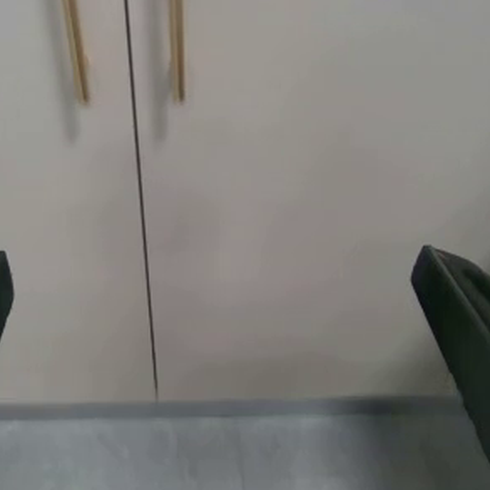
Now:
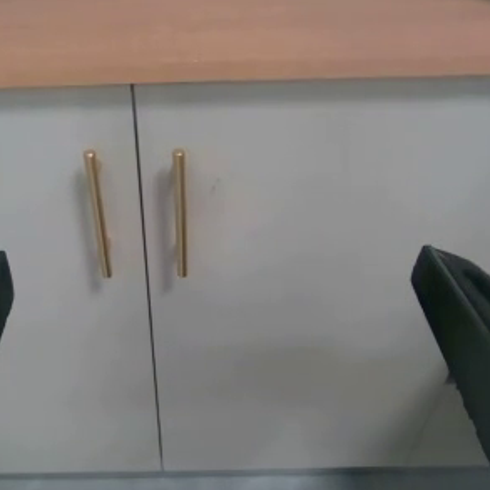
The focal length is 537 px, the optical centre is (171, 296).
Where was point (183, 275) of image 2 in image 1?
[179, 103]
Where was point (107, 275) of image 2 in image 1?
[85, 103]
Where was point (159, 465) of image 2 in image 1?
[153, 393]
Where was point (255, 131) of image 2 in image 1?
out of view
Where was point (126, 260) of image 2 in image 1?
[107, 85]
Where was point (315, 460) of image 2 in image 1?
[334, 386]
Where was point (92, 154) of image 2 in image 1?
out of view
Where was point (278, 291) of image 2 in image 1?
[295, 137]
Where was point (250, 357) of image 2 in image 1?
[260, 236]
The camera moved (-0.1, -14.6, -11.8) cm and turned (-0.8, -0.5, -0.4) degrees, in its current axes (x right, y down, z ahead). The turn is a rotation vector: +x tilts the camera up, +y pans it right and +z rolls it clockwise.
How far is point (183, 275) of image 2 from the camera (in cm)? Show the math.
Match in image 1: (179, 103)
Lens distortion: small
Corrected for the turn = (179, 103) rotated by (0.8, 0.5, 0.4) degrees = (185, 95)
Disparity in y = 95 - 275 = -180 px
Pixels from centre = 95 - 296 = -201 px
Depth = (focal length * move down - pixels from centre * move ahead) / disparity = (537 * (-14.6) - (-201) * (-11.8)) / (-180) = (-7840.2 - 2371.8) / (-180) = -10212 / (-180) = 56.7 cm
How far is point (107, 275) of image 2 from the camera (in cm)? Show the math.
Match in image 1: (85, 103)
Lens distortion: small
Corrected for the turn = (85, 103) rotated by (0.8, 0.5, 0.4) degrees = (91, 94)
Disparity in y = 94 - 275 = -181 px
Pixels from centre = 94 - 296 = -202 px
Depth = (focal length * move down - pixels from centre * move ahead) / disparity = (537 * (-14.6) - (-202) * (-11.8)) / (-181) = (-7840.2 - 2383.6) / (-181) = -10223.8 / (-181) = 56.5 cm
